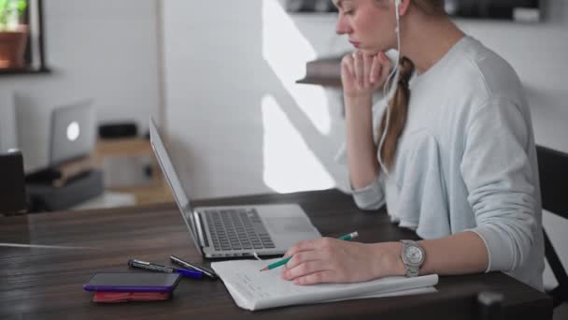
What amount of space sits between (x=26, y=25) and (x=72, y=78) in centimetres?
40

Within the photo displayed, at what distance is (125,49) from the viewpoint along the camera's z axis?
4.59 metres

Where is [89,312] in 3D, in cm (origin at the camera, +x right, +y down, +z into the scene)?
(-27, 21, 106)

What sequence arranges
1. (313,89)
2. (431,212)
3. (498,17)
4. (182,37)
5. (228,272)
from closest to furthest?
(228,272), (431,212), (498,17), (313,89), (182,37)

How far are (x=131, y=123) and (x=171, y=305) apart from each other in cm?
357

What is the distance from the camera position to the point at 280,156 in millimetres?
3490

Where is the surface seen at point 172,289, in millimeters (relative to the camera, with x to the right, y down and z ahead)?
(-162, 188, 1100)

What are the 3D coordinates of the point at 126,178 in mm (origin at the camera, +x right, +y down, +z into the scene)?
(-943, 109, 4531)

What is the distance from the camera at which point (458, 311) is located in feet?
3.67

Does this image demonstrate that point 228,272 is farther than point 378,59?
No

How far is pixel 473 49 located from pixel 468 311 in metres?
0.55

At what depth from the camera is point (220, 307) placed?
1.08 m

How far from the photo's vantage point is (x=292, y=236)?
1.40m

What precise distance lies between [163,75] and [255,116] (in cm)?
98

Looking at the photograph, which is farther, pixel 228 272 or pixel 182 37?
pixel 182 37

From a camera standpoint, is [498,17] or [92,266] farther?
[498,17]

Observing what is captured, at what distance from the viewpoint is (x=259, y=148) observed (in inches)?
145

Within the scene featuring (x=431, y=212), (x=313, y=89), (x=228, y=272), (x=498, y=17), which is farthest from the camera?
(x=313, y=89)

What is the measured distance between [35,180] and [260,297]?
9.08 ft

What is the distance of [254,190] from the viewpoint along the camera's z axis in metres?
3.76

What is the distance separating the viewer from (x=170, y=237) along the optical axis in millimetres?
1413

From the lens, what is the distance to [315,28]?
310 cm

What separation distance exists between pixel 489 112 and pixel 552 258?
57cm
